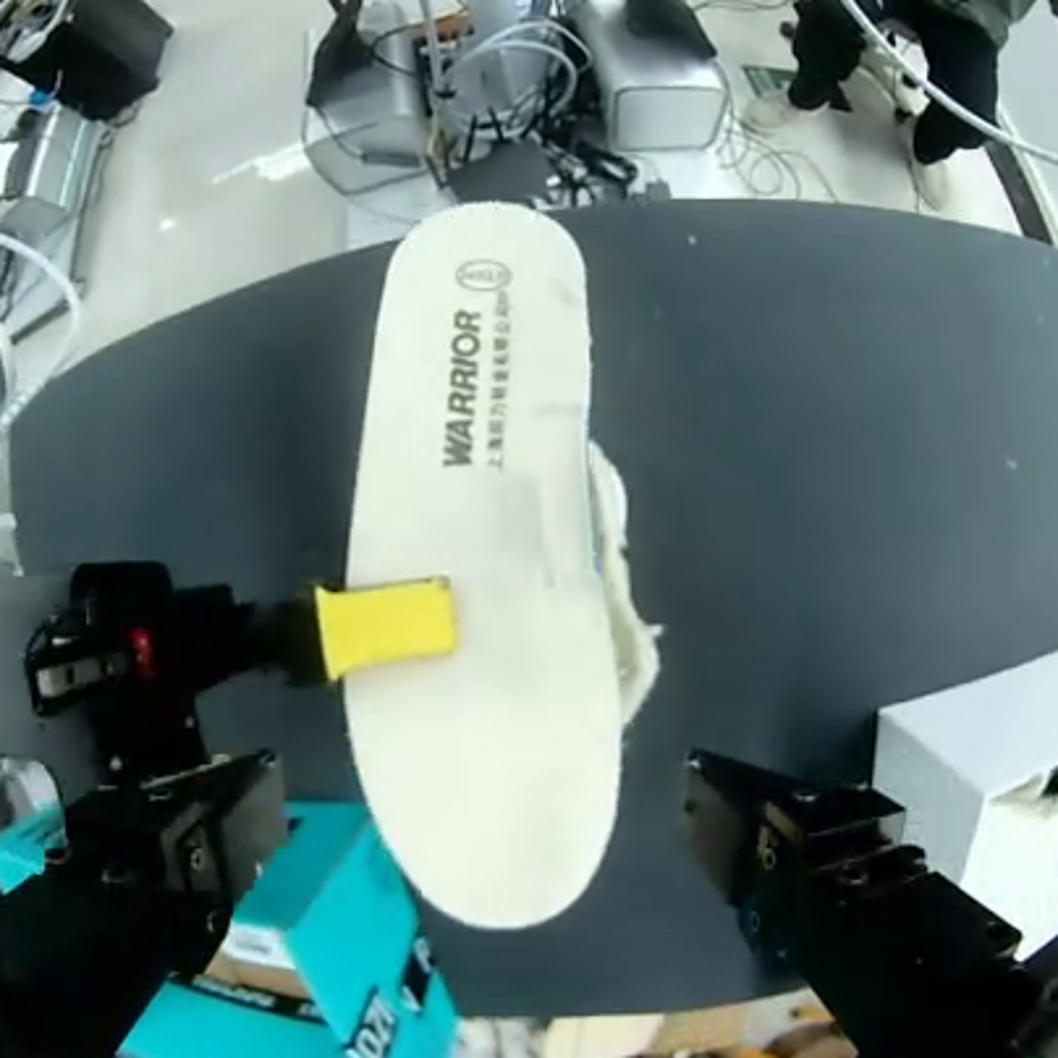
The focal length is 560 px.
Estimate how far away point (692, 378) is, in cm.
31.9
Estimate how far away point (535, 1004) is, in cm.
40.1
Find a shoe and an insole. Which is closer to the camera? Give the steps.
Shoe: pixel (616, 572), depth ≈ 28.0 cm
Insole: pixel (480, 582), depth ≈ 16.1 cm
Compare the depths: 16.1 < 28.0
Closer: insole
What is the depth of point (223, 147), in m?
1.102
